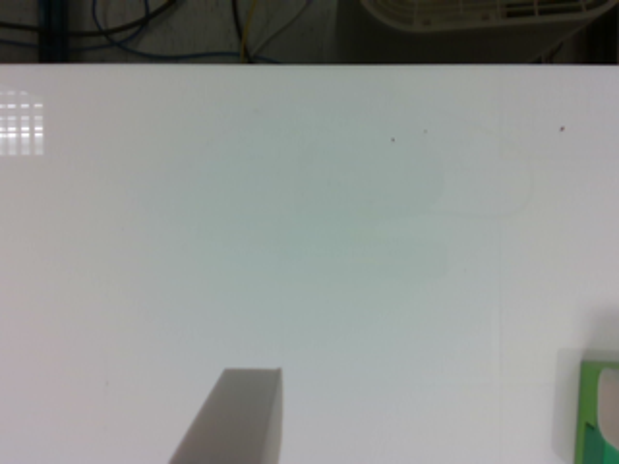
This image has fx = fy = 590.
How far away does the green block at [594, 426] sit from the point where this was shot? 27.2 centimetres.
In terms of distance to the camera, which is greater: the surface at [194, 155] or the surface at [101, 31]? The surface at [101, 31].
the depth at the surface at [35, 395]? 28.9 centimetres.
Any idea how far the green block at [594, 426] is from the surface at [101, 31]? 135.9 centimetres.
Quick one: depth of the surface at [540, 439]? 28.7 centimetres.
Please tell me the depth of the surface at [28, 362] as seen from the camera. 28.8 centimetres.
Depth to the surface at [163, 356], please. 28.7 centimetres.
